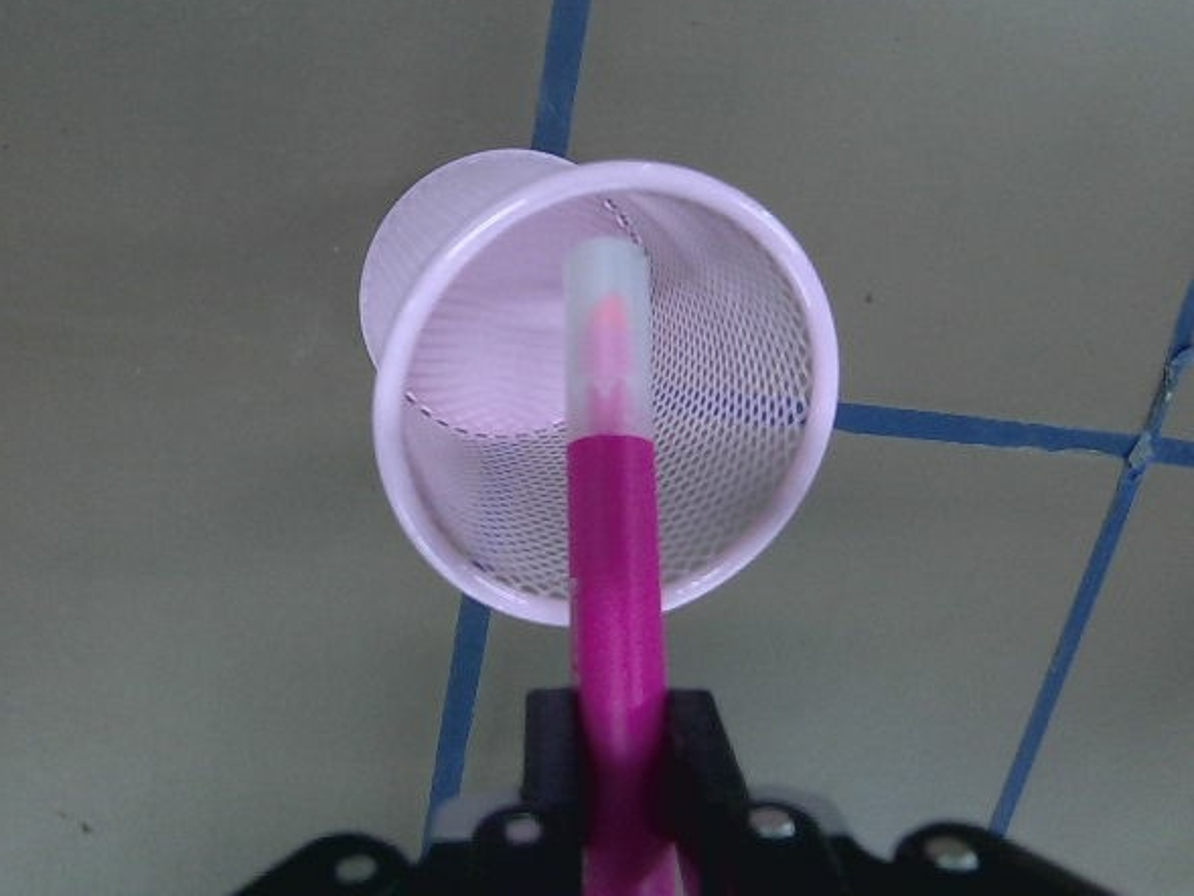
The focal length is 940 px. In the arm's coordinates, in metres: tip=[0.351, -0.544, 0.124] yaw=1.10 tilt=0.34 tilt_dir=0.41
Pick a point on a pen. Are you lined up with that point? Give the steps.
Pen: pixel (617, 511)
Going straight down, the gripper lands at: (620, 755)
Gap right in the image ≈ 0.002 m
Gap up in the image ≈ 0.040 m
Image right, in the arm's axes = (cos(yaw), sin(yaw)) = (cos(1.10), sin(1.10)) = (0.454, 0.891)
Image up, in the arm's axes = (-sin(yaw), cos(yaw)) = (-0.891, 0.454)
Move = gap right × image right + gap up × image up = 0.002 × (0.454, 0.891) + 0.040 × (-0.891, 0.454) = (-0.035, 0.020) m
Target = tip + move = (0.351, -0.544) + (-0.035, 0.020) = (0.316, -0.524) m
Distance to move = √((-0.035)² + 0.020²) = 0.040 m
Lined up (within 0.02 m)? 0.040 ≥ 0.02, so no
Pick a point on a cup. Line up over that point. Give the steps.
Cup: pixel (797, 357)
Going straight down, the gripper lands at: (620, 755)
Gap right in the image ≈ 0.048 m
Gap up in the image ≈ 0.057 m
Image right, in the arm's axes = (cos(yaw), sin(yaw)) = (cos(1.10), sin(1.10)) = (0.454, 0.891)
Image up, in the arm's axes = (-sin(yaw), cos(yaw)) = (-0.891, 0.454)
Move = gap right × image right + gap up × image up = 0.048 × (0.454, 0.891) + 0.057 × (-0.891, 0.454) = (-0.029, 0.069) m
Target = tip + move = (0.351, -0.544) + (-0.029, 0.069) = (0.322, -0.475) m
Distance to move = √((-0.029)² + 0.069²) = 0.075 m
Lined up to begin with (within 0.02 m)? 0.075 ≥ 0.02, so no
